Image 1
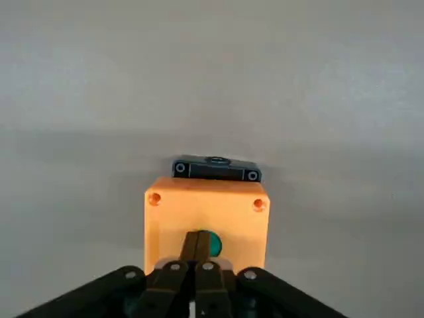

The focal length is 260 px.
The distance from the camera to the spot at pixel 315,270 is 24.3 centimetres.
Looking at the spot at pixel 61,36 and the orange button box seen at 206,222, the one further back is the spot at pixel 61,36.
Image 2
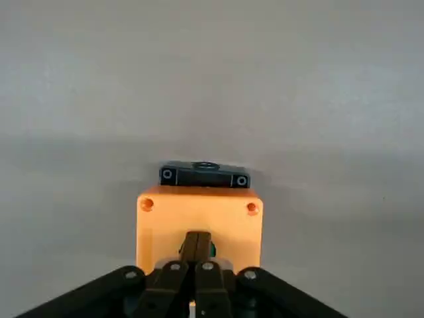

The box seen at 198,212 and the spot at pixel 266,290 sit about 7.6 centimetres from each other.
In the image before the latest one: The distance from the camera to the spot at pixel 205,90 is 22.0 centimetres.
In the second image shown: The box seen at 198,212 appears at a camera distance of 16.2 centimetres.
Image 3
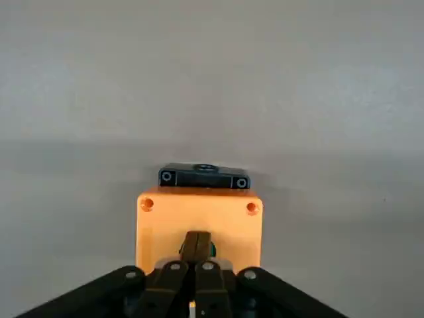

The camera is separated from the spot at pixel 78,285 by 23.9 centimetres.
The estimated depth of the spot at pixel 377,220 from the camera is 22.7 centimetres.
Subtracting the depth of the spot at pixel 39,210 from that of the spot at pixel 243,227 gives -6.5 centimetres.
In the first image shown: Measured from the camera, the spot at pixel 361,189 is 22.9 centimetres away.
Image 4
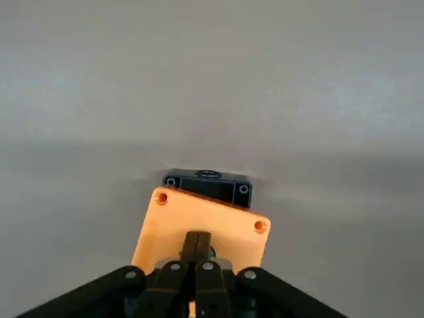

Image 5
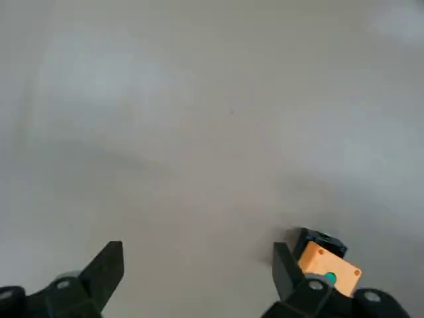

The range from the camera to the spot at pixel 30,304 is 9.4 centimetres.
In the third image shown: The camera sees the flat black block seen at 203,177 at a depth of 19.3 centimetres.
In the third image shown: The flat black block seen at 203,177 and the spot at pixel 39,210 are 15.8 centimetres apart.
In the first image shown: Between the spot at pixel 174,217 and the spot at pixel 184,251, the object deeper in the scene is the spot at pixel 174,217.
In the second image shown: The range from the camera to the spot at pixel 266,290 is 9.3 centimetres.
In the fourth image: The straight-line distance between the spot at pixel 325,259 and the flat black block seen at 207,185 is 13.7 centimetres.
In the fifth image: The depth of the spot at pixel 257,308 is 47.7 centimetres.
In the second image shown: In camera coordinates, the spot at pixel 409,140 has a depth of 21.9 centimetres.
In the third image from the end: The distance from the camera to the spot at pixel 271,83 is 21.4 centimetres.
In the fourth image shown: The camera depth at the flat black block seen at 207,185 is 19.9 centimetres.
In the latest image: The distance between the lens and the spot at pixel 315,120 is 43.2 centimetres.
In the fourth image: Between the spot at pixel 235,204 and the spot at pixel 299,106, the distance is 10.1 centimetres.
